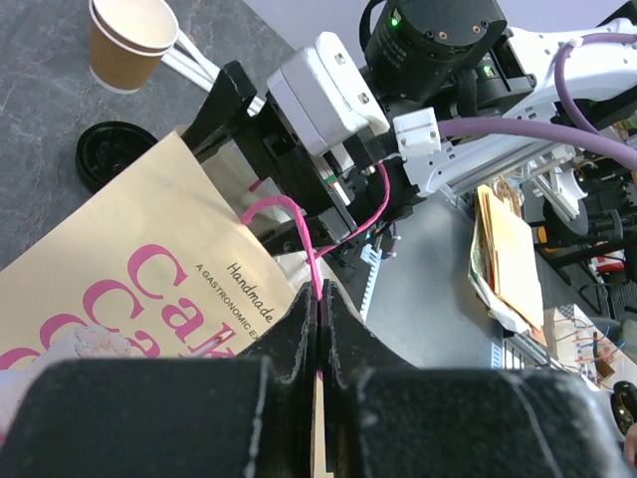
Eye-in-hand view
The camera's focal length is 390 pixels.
Give the depth of the spot at pixel (565, 275) relative to the camera. Use inches.
The spot at pixel (565, 275) has a depth from the camera of 133.6 inches.

I need the actual distance from the spot at pixel (103, 440) to the spot at pixel (451, 237), not the on-screen one. Use inches.
The spot at pixel (103, 440) and the spot at pixel (451, 237) are 35.2 inches apart.

The spot at pixel (36, 318) and the spot at pixel (145, 58): distance in inches?
The direct distance between the spot at pixel (36, 318) and the spot at pixel (145, 58) works out to 12.9 inches.

Find the depth of the spot at pixel (103, 440). Use inches.
The distance from the camera to the spot at pixel (103, 440) is 1.2 inches.

Please tell me whether the spot at pixel (451, 237) or the spot at pixel (567, 280) is farther from the camera.
Comparing how far the spot at pixel (451, 237) and the spot at pixel (567, 280) are from the camera, the farther is the spot at pixel (567, 280).

Checking: how far is the spot at pixel (145, 58) from my camera right now in inches?
The distance from the camera to the spot at pixel (145, 58) comes out to 17.1 inches.

